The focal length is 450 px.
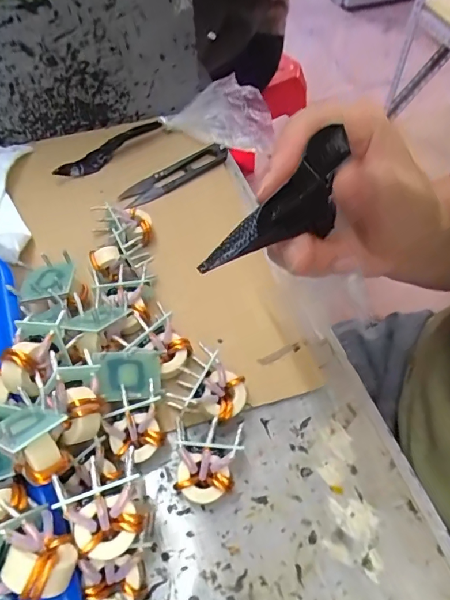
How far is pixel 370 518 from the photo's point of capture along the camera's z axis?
0.780 ft

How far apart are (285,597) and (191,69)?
0.413 meters

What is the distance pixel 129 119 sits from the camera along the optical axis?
0.430 m

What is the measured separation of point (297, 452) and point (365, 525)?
50 mm

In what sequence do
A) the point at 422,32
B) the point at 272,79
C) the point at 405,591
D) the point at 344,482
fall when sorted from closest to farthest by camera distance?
1. the point at 405,591
2. the point at 344,482
3. the point at 272,79
4. the point at 422,32

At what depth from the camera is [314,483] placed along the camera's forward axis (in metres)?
0.248

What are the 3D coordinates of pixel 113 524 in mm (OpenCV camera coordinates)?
(-50, 101, 201)

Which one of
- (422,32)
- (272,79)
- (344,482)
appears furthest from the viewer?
(422,32)

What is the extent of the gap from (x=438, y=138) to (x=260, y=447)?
4.893 ft

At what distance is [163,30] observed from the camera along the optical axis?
370mm

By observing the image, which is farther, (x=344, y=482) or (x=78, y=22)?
(x=78, y=22)

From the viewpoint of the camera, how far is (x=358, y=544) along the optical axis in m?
0.231

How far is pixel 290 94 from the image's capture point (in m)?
0.942

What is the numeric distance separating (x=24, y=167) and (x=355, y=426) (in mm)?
341

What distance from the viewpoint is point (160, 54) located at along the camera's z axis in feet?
1.268

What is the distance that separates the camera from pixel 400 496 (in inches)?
9.60

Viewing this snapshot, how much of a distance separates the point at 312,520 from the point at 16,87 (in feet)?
1.285

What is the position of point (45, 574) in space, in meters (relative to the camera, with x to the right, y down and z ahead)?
(-0.070, 0.107, 0.173)

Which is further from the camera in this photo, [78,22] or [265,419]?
[78,22]

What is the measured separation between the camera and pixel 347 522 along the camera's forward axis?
0.237 m

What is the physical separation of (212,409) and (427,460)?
0.179 m

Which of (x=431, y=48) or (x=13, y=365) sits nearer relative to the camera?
(x=13, y=365)

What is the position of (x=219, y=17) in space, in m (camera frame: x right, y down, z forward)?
(-0.008, -0.407, 0.638)
